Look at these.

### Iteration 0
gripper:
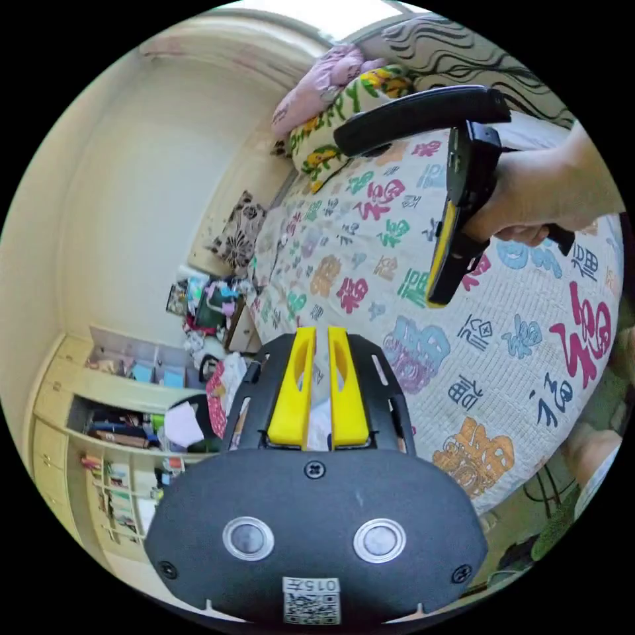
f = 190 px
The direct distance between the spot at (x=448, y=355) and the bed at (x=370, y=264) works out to 33.8 centimeters.

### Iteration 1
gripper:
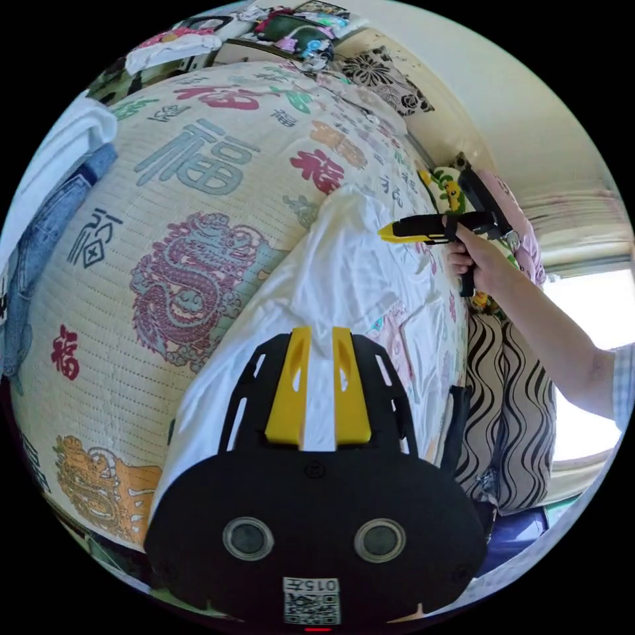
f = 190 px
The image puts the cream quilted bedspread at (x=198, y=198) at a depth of 14.3 centimeters.
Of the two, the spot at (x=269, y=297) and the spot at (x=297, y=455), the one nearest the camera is the spot at (x=297, y=455).
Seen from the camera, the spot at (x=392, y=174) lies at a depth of 42.7 centimeters.

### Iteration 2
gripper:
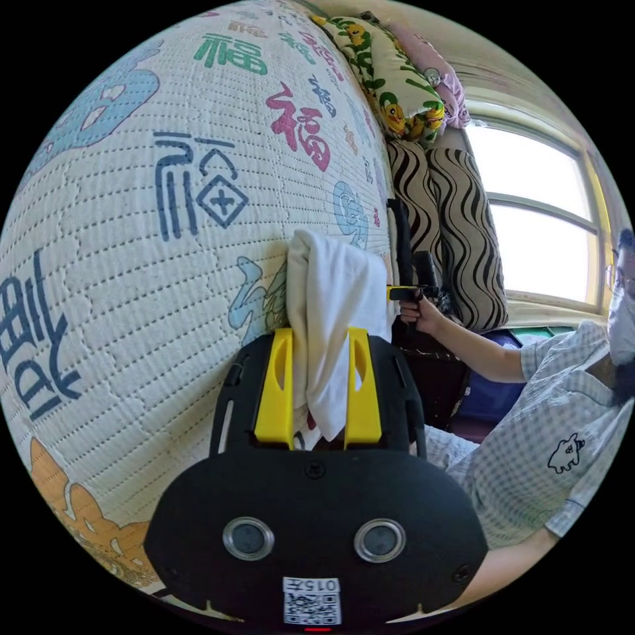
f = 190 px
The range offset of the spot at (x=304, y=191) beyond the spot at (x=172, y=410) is 6.9 centimeters.
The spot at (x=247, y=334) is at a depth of 11.3 centimeters.
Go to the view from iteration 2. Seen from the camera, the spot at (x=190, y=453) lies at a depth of 7.6 centimeters.
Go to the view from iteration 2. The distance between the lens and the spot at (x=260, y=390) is 7.8 centimeters.
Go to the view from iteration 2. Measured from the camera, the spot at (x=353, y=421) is 6.6 centimeters away.
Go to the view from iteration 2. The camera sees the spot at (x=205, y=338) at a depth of 8.7 centimeters.
